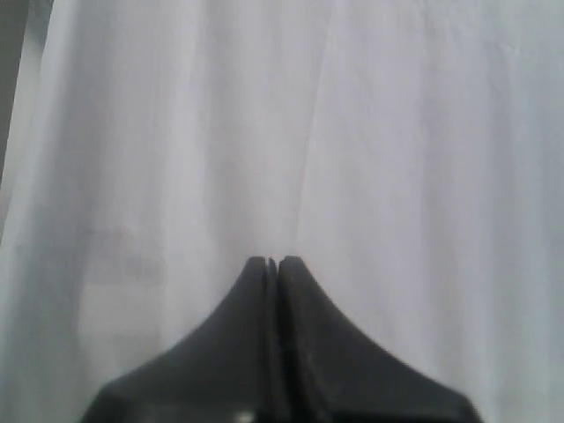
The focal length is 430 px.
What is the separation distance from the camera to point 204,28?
713mm

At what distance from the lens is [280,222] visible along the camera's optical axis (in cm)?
70.8

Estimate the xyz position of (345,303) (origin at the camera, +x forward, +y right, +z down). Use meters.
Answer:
(0.723, 0.108, 0.186)

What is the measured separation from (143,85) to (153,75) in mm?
24

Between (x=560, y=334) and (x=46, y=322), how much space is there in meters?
0.90

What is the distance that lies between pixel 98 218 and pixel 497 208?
703 millimetres

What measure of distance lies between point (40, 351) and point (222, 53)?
516 millimetres

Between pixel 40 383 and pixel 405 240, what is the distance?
1.978 feet

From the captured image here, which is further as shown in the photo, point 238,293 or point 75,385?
point 75,385

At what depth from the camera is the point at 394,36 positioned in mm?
808

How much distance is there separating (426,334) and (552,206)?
377mm

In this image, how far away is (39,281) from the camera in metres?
0.61

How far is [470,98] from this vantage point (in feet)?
2.75

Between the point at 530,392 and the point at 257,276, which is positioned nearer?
the point at 257,276

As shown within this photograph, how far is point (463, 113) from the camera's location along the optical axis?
83.2 cm

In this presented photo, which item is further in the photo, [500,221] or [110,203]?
[500,221]

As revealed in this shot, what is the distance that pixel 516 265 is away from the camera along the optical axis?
0.83 m

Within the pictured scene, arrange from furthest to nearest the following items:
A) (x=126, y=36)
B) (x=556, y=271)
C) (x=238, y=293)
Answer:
1. (x=556, y=271)
2. (x=126, y=36)
3. (x=238, y=293)

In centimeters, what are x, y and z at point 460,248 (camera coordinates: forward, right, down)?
(79.8, 32.9, 10.4)

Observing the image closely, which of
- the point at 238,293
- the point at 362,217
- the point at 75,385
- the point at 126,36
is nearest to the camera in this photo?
the point at 238,293

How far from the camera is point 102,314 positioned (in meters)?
0.62

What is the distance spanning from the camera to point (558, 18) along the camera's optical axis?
2.986ft

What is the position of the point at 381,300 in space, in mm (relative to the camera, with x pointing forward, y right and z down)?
(745, 173, 185)
